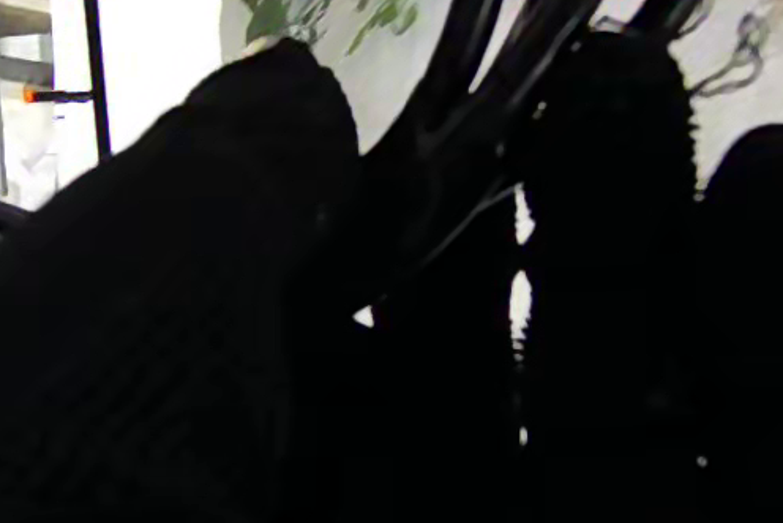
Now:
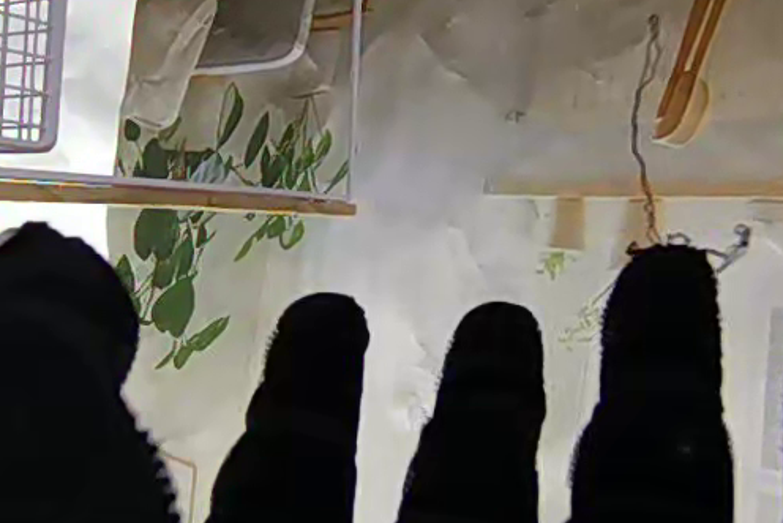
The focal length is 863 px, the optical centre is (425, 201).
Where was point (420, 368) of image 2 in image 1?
hidden
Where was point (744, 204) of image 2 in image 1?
out of view
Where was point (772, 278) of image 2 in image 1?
out of view
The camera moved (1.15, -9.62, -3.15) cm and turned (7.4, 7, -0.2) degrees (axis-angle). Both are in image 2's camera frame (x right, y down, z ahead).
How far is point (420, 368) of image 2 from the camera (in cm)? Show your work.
Same point in image 1: hidden, so can't triangulate
Depth ≈ 68.2 cm
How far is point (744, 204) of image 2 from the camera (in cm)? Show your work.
Same point in image 1: out of view, so can't triangulate
Depth ≈ 54.1 cm
